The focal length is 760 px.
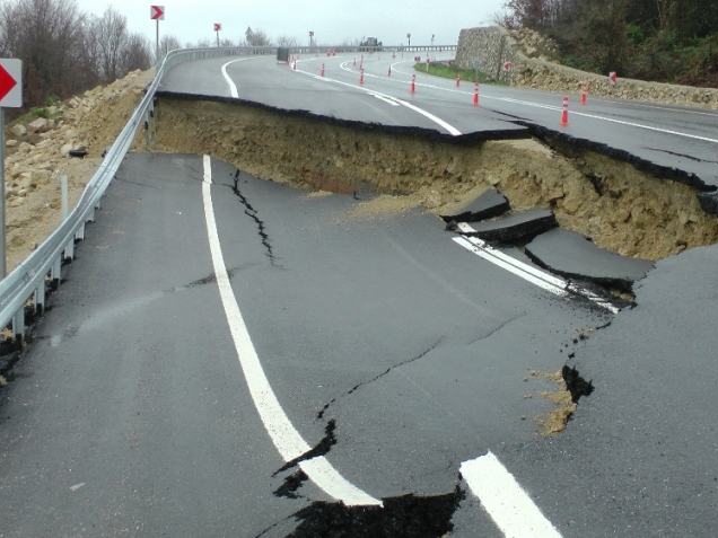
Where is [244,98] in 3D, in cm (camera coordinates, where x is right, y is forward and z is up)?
(-247, 1634, 367)

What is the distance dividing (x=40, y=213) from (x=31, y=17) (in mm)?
40120

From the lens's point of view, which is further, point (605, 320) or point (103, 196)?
point (103, 196)

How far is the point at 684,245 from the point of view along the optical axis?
806cm

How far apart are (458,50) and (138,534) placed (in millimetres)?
47572

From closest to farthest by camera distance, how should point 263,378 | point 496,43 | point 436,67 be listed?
point 263,378 < point 496,43 < point 436,67

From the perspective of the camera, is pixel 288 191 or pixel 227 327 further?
pixel 288 191

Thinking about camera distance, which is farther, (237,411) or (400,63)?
(400,63)

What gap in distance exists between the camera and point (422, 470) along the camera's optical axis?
4.12m

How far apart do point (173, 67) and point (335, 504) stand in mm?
27000

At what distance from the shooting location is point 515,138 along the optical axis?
11.5m

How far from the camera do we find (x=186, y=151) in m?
16.0

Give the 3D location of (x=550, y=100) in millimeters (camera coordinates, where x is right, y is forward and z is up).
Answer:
(5378, 21408, 4729)

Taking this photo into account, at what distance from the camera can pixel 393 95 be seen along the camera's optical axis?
2068cm

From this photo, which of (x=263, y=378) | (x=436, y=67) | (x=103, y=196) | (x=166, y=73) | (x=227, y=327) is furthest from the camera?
(x=436, y=67)

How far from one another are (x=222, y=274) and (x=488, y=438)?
475cm

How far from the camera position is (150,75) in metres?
24.8

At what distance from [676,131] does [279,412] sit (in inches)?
438

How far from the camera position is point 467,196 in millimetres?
10569

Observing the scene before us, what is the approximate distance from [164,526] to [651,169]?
7.21 m

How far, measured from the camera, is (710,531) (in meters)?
3.32

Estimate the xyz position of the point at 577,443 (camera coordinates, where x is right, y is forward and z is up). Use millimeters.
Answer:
(1180, 4116, -945)

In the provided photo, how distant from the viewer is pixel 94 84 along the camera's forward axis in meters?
48.4
